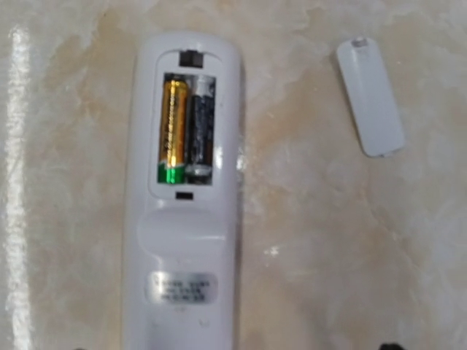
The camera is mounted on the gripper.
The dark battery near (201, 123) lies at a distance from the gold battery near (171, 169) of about 2.2 cm.
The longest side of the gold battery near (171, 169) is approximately 4.3 cm.
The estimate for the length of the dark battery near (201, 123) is 4.4 cm.
